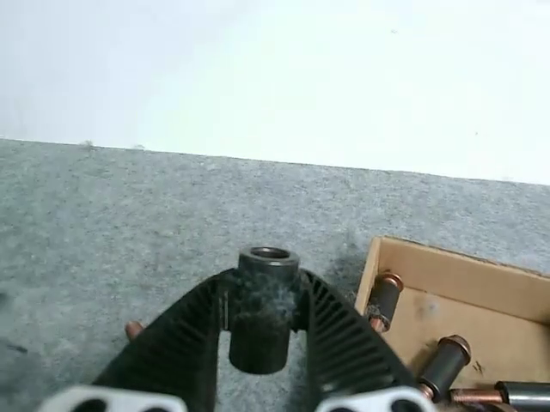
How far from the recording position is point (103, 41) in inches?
16.24

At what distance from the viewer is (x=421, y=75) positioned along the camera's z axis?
0.410 meters

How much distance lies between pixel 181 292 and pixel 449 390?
0.598ft

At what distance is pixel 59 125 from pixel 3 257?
0.221 meters

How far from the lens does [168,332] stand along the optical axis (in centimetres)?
9.2

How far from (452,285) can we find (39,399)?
26.5 centimetres

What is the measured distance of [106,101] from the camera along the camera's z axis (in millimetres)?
446

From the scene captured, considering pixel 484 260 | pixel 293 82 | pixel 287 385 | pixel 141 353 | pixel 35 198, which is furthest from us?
pixel 293 82

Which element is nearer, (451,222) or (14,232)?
(14,232)

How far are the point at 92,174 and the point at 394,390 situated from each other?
413mm

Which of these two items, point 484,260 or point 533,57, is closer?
point 484,260

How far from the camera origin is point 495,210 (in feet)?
1.307

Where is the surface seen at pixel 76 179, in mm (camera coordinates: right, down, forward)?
(-218, -28, 405)

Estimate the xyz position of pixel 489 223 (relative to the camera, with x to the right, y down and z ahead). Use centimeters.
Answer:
(19.8, 1.7, 37.9)

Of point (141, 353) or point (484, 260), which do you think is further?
point (484, 260)

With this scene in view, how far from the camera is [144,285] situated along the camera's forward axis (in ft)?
0.926

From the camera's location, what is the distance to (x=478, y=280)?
27.1 centimetres

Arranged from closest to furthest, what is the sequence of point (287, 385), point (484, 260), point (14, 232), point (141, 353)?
point (141, 353) → point (287, 385) → point (484, 260) → point (14, 232)

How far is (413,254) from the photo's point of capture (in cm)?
27.8

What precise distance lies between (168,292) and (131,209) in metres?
0.122

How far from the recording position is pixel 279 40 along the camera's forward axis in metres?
0.401

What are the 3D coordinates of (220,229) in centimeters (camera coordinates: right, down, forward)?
(-5.8, 2.1, 34.6)

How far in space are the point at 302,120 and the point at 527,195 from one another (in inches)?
10.37
